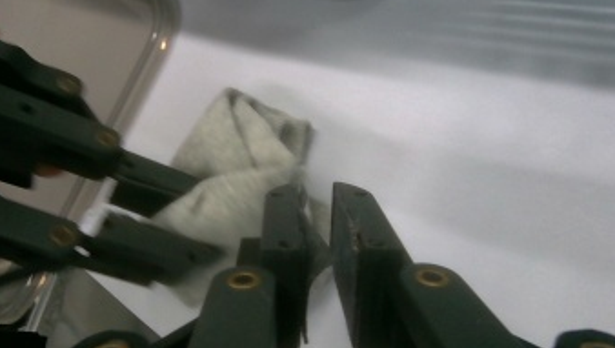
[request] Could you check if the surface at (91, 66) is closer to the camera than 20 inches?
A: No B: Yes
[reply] B
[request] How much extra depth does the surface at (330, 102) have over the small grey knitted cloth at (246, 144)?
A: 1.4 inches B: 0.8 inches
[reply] A
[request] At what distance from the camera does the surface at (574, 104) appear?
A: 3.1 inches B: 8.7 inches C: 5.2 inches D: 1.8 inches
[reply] C
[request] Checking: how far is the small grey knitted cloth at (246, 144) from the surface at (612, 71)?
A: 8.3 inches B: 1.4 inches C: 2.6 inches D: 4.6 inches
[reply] D
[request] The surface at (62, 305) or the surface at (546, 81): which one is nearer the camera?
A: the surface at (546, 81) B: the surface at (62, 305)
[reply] A
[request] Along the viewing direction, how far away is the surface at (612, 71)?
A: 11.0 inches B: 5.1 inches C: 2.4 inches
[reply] B
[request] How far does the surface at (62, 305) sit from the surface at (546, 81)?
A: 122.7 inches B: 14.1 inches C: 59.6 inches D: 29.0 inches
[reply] B
